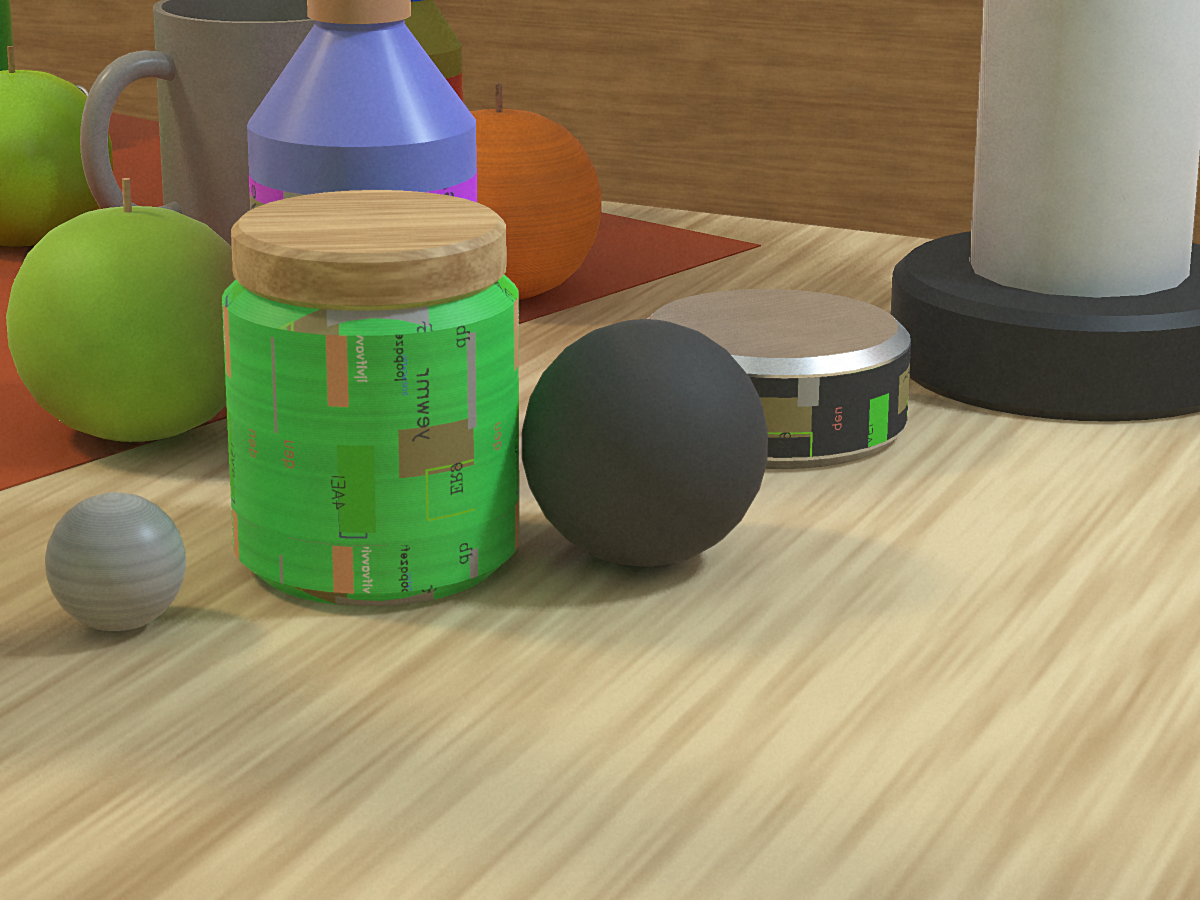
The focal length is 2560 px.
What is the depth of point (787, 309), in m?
0.812
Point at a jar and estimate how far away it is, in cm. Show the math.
Position in the image: (372, 396)
Edge pixels: (367, 190), (377, 605)
Apparent size = sqrt((377 - 367)**2 + (605 - 190)**2) = 415 px
Actual size ~ 11.4 cm
Distance from the camera = focal length * actual size / apparent size = 2560 * 11.4 / 415 = 70.3 cm
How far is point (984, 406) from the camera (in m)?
0.829
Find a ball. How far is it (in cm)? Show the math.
Position in the image: (115, 561)
Edge pixels: (45, 561), (185, 561)
Apparent size = 185 - 45 = 140 px
Actual size ~ 3.5 cm
Distance from the camera = focal length * actual size / apparent size = 2560 * 3.5 / 140 = 64.0 cm
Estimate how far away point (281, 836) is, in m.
0.549
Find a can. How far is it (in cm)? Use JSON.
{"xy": [811, 368], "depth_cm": 76.1}
